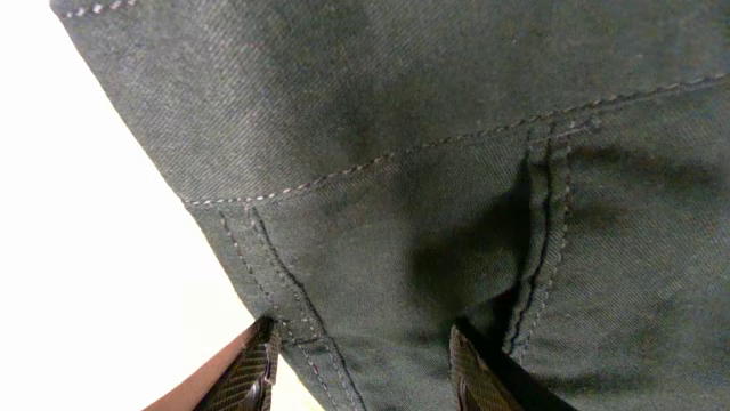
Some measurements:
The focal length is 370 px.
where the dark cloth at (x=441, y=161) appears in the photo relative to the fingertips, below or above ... Above
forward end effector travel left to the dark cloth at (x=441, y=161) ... 0.5 cm
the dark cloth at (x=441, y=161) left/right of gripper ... Right
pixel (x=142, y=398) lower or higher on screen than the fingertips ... Lower
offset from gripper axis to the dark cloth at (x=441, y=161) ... 1.7 cm right and 4.6 cm up
